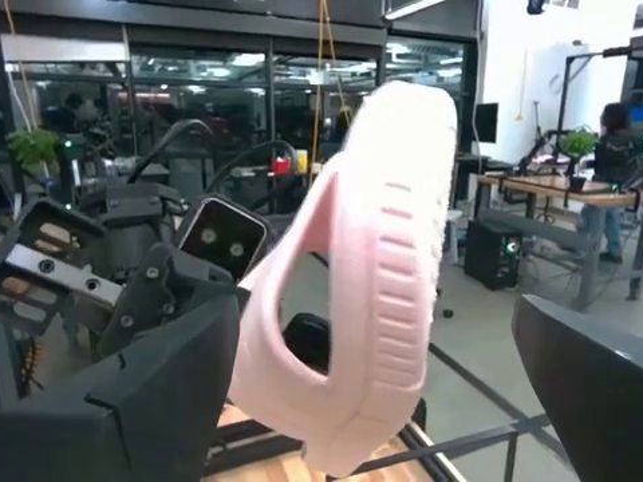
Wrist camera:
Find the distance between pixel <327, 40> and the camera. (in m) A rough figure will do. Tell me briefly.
Approximately 4.7 m.
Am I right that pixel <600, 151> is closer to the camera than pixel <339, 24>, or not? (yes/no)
Yes.
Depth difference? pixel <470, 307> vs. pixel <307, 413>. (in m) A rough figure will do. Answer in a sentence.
It's 3.0 m deeper.
